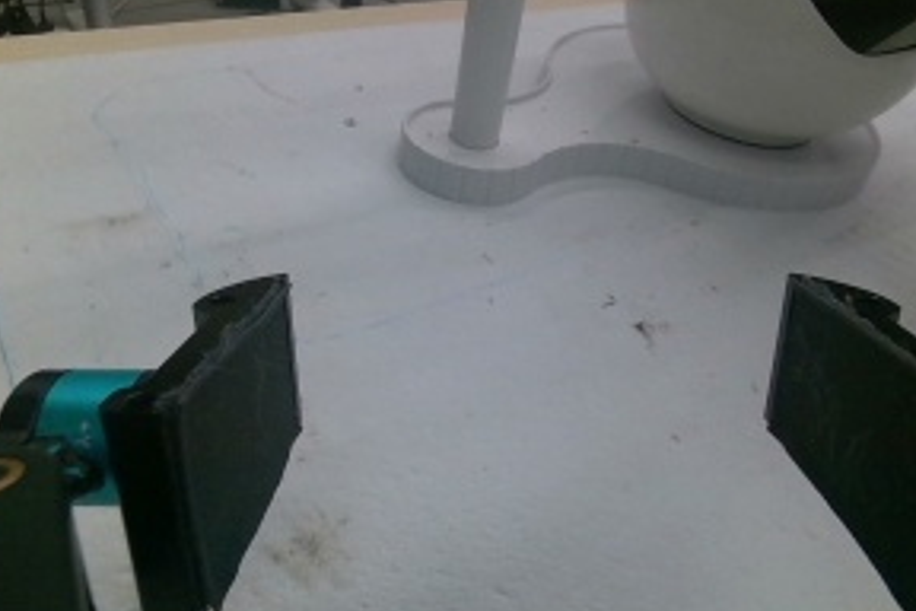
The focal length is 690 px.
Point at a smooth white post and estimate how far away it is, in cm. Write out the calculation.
Location: (475, 84)
Opposite edges: (465, 32), (515, 42)
Size in pixels = sqrt((515 - 465)^2 + (42 - 32)^2) = 51 px
True size: about 1.8 cm
Distance from the camera = focal length * true size / size in pixels = 690 * 1.8 / 51 = 24.4 cm
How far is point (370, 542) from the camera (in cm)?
15.8
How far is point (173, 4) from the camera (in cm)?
183.2
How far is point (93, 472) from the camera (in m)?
0.074
